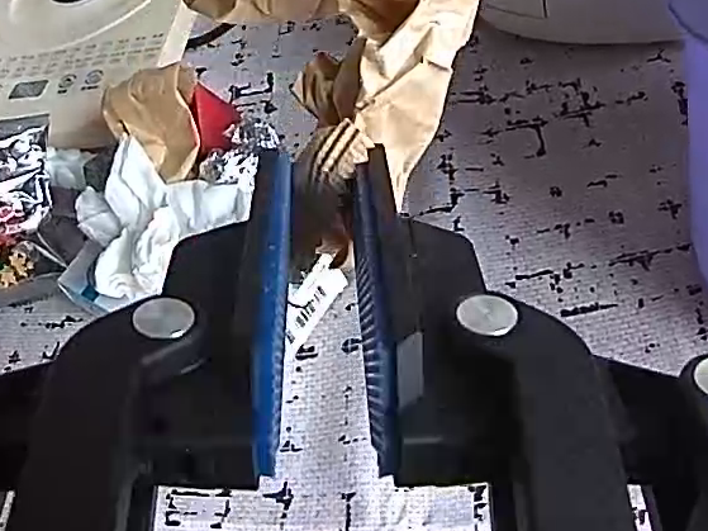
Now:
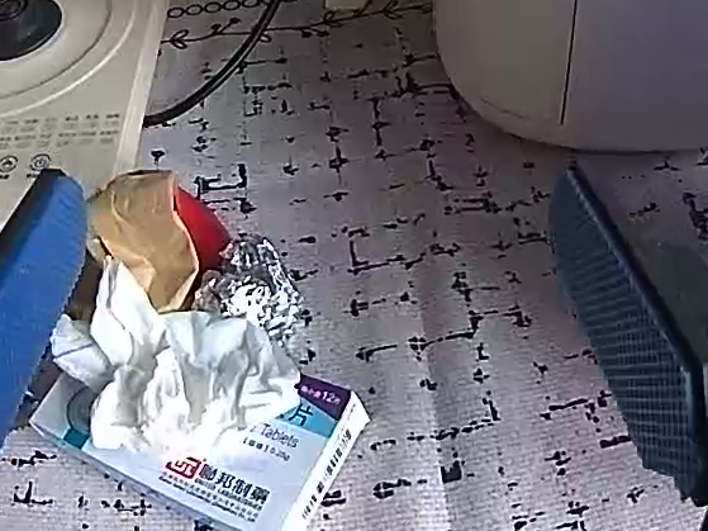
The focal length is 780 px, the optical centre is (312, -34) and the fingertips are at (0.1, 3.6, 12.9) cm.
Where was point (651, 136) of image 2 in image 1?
[638, 28]
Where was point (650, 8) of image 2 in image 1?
out of view
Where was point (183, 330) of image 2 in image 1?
[185, 196]
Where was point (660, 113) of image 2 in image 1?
[642, 5]
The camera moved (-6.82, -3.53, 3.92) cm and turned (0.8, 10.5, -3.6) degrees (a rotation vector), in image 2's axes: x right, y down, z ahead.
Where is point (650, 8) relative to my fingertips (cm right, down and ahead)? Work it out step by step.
Match in image 1: out of view, so can't triangulate
Depth by eye ≈ 28.1 cm
Right of the camera ≈ 13.1 cm
Down from the camera ≈ 1.6 cm
From the fingertips = (right, down, depth) − fingertips = (13.1, 1.6, 28.1) − (0.1, 3.6, 12.9) = (13.0, -2.0, 15.2) cm
Between the fingers? no
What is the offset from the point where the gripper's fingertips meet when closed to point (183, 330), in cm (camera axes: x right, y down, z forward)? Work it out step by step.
Match in image 1: (185, 196)
Lens distortion: large, but it mostly cancels out here
With the camera's turn undone = (185, 196) rotated by (-0.8, -10.5, 3.6) degrees = (15, 206)
Disparity in x = 15 − 183 = -168 px
Pixels from centre = 15 − 312 = -297 px
Depth = (focal length × move right − pixels from centre × move ahead) / disparity = (780 × (-6.82) − (-297) × 3.92) / (-168) = (-5319.6 − (-1164.24)) / (-168) = -4155.36 / (-168) = 24.7 cm
Right of the camera ≈ -4.5 cm
Down from the camera ≈ 12.5 cm
From the fingertips = (right, down, depth) − fingertips = (-4.5, 12.5, 24.7) − (0.1, 3.6, 12.9) = (-4.6, 8.9, 11.8) cm
Between the fingers? no
